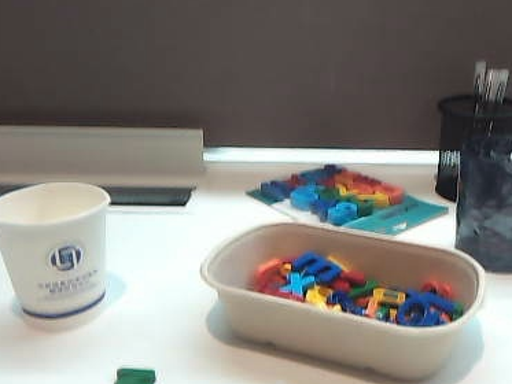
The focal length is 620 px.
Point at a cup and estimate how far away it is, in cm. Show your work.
Pixel: (51, 253)
Opposite edges: (47, 183), (47, 320)
Span in the image = 320 − 183 = 137 px
Actual span ≈ 9.6 cm
Depth = focal length × actual span ÷ span in the image = 620 × 9.6 ÷ 137 = 43.4 cm
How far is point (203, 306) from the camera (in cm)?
45.9
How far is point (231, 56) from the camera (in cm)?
69.8
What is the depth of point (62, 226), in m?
0.398
